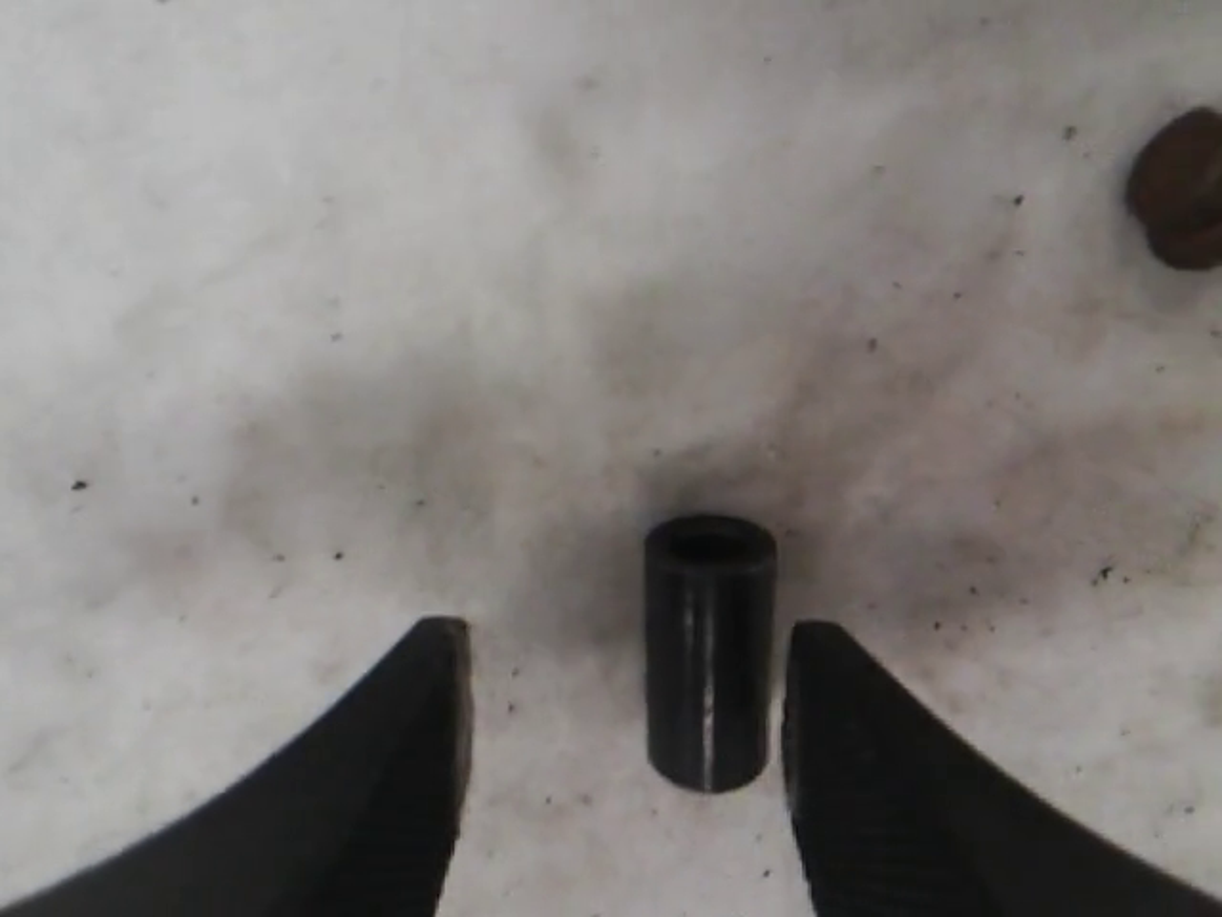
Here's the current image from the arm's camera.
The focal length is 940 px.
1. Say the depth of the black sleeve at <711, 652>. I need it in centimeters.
12.1 centimeters
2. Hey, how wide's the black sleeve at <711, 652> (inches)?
0.6 inches
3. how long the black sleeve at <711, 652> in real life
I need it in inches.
1.4 inches
